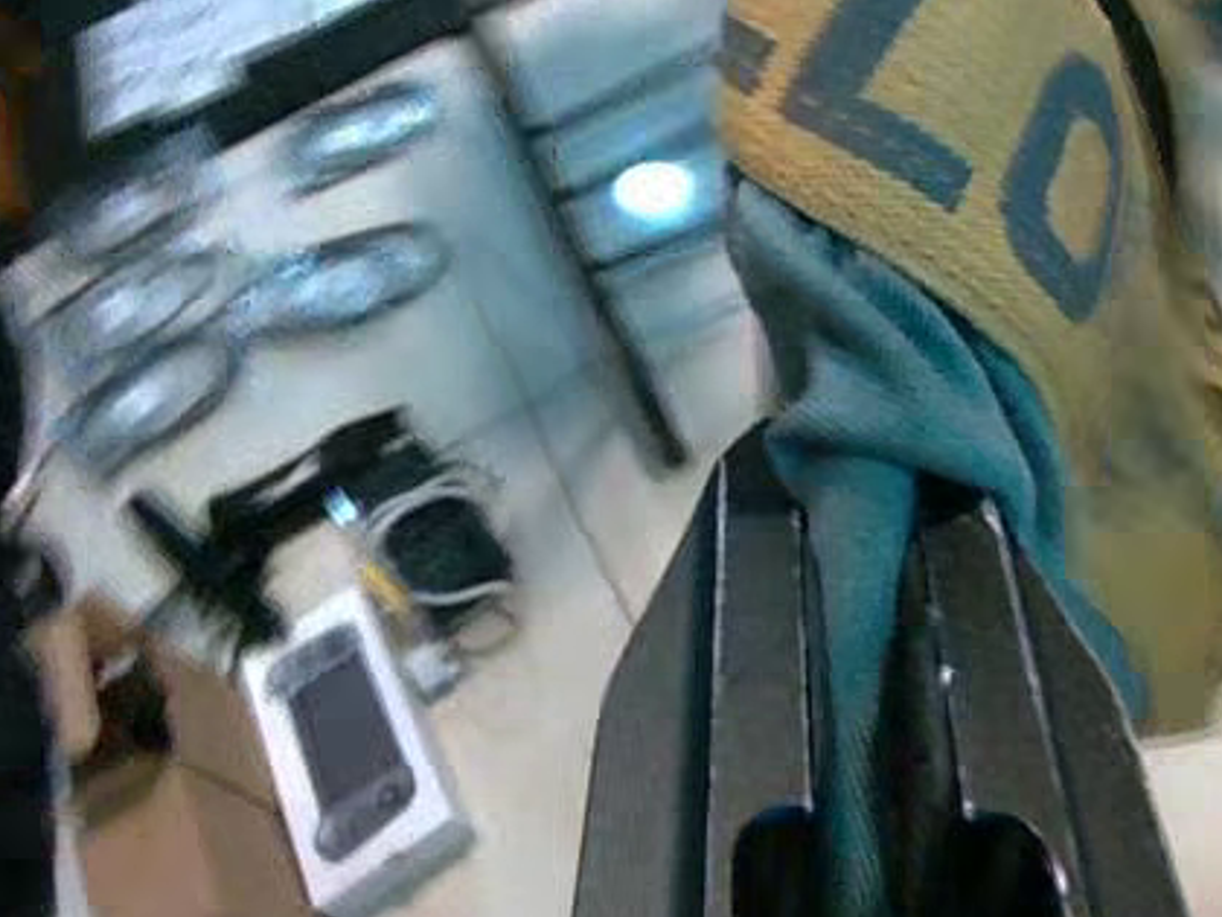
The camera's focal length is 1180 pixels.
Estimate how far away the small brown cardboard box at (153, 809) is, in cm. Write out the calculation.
True size ≈ 13.4 cm
Edge pixels: (82, 827), (268, 781)
Apparent size = √((268 - 82)² + (827 - 781)²) = 192 px
Distance = focal length × true size / apparent size = 1180 × 13.4 / 192 = 82.4 cm
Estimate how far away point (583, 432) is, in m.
1.11
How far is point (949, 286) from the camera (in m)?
0.09
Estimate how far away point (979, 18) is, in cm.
8.9
